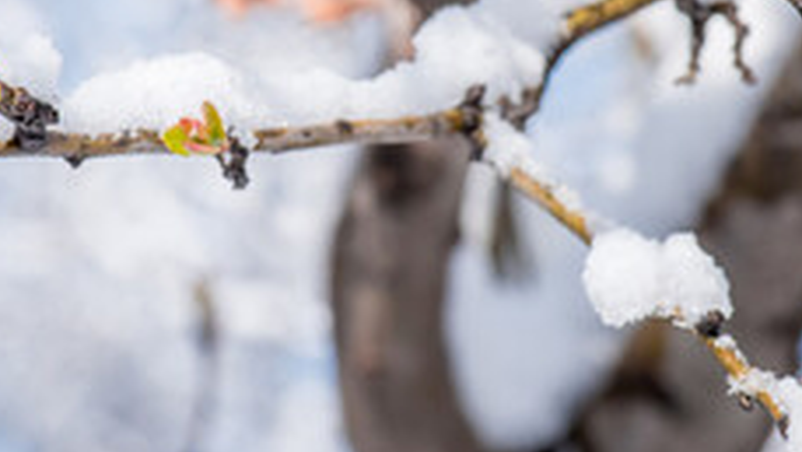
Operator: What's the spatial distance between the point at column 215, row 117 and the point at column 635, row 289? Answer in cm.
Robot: 10
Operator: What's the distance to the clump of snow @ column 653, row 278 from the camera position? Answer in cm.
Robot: 44
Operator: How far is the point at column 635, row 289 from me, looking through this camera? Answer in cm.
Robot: 43
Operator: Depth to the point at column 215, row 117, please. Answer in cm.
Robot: 44
